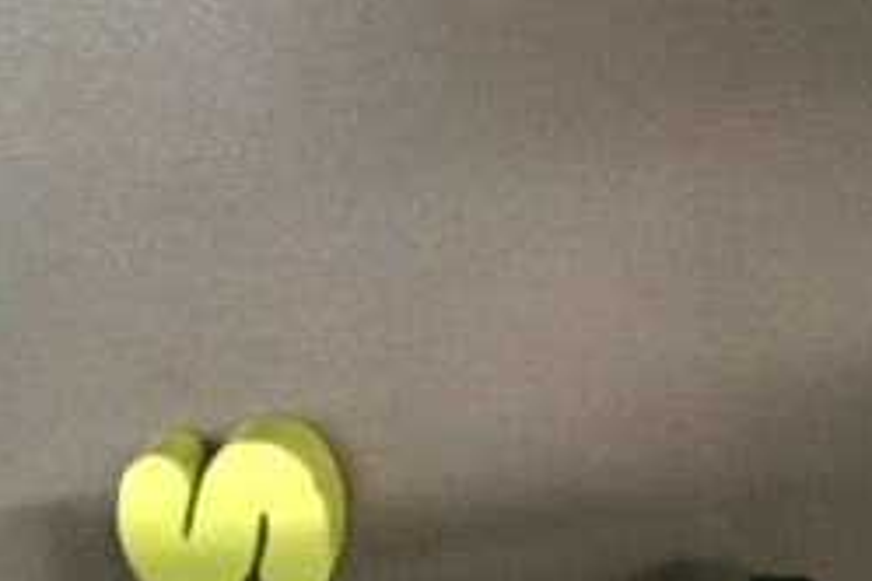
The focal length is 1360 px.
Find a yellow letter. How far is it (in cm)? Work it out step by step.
Position in the image: (267, 509)
Edges: (117, 518), (344, 510)
Size in pixels = √((344 − 117)² + (518 − 510)²) = 227 px
Physical size ≈ 2.6 cm
Distance = focal length × physical size / size in pixels = 1360 × 2.6 / 227 = 15.6 cm
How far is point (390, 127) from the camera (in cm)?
15.1
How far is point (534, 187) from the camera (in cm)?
15.0
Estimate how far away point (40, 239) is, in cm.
15.7
